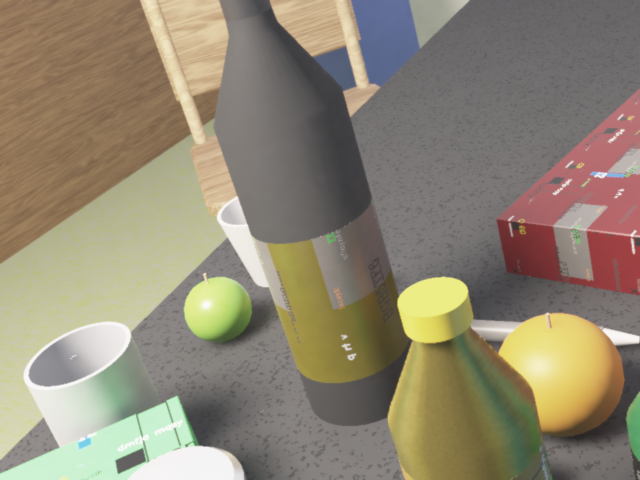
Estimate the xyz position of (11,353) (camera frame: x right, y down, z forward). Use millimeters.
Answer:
(-816, 300, 2211)

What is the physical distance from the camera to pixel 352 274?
21.88 inches

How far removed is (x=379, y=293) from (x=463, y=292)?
8.80 inches

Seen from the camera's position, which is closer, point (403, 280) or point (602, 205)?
point (602, 205)

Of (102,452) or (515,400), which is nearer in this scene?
(515,400)

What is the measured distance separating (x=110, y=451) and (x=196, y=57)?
1.336 meters

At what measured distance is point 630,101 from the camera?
0.852m

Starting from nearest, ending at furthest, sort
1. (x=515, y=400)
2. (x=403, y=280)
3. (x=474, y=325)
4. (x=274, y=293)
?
(x=515, y=400), (x=274, y=293), (x=474, y=325), (x=403, y=280)

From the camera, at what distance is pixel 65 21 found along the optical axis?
2.994 metres

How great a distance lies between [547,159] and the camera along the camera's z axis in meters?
0.916

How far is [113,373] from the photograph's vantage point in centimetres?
55.9

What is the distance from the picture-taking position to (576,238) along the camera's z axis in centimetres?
66.4

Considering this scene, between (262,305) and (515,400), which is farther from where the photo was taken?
(262,305)

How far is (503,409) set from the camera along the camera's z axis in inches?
13.99

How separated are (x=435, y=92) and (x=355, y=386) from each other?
2.358ft

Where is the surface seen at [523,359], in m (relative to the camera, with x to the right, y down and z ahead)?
(0.126, 0.074, 0.516)

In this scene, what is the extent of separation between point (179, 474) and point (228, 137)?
205 mm

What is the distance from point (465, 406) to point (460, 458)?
2.2 cm

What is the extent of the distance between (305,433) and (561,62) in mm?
776

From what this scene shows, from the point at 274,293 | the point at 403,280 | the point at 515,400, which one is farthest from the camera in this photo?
the point at 403,280

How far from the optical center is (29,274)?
8.722 feet

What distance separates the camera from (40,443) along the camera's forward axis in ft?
2.293

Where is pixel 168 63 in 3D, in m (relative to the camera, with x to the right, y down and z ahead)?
(-0.316, -0.368, 1.741)
